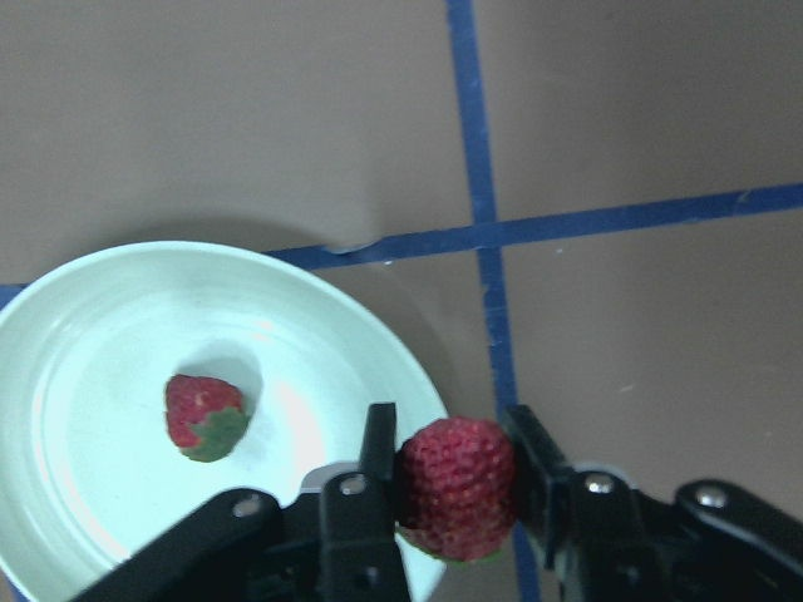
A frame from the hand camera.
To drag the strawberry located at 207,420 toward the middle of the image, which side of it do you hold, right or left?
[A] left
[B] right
B
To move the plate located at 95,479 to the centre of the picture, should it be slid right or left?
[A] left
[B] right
B
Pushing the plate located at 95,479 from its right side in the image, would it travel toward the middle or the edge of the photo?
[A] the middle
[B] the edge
B
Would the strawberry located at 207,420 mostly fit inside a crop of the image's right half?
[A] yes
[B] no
B
